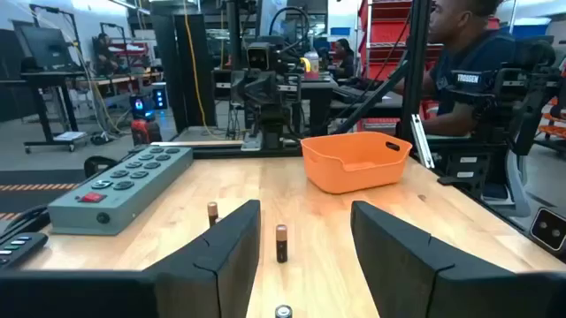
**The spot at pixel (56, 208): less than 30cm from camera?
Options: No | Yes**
No

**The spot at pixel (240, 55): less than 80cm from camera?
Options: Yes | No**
No

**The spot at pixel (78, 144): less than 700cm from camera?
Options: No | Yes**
Yes

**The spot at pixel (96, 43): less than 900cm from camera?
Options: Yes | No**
Yes

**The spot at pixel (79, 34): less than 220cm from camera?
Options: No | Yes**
No

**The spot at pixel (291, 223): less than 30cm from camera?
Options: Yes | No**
No

